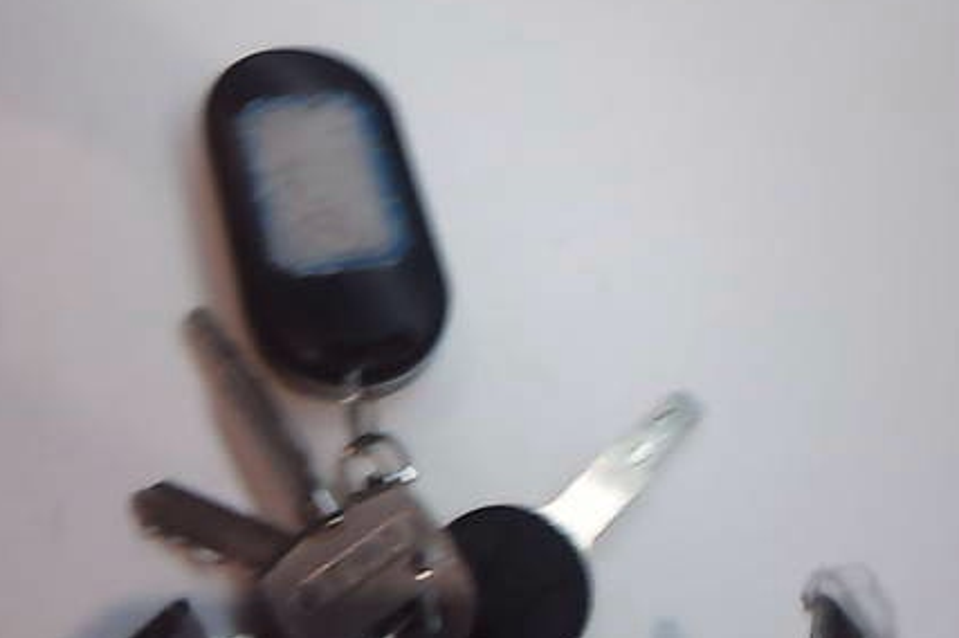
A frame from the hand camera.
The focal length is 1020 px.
**Please tell me the depth of the fob at x=333, y=248 as seen from the camera. [mm]**
177 mm

**How wide is the fob at x=333, y=248, for grasping purposes, in mm?**
34 mm

